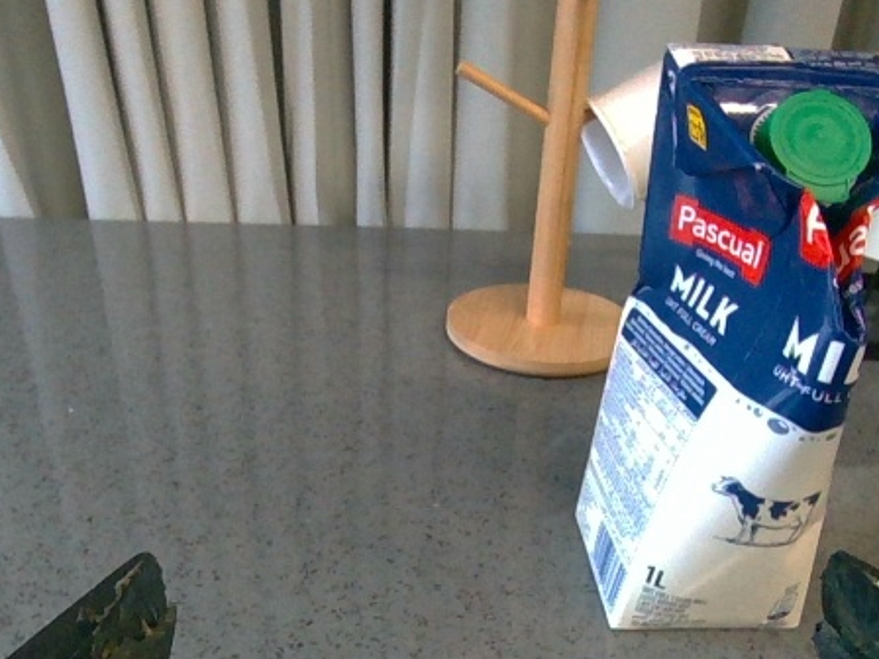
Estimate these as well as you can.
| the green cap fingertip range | 18cm |
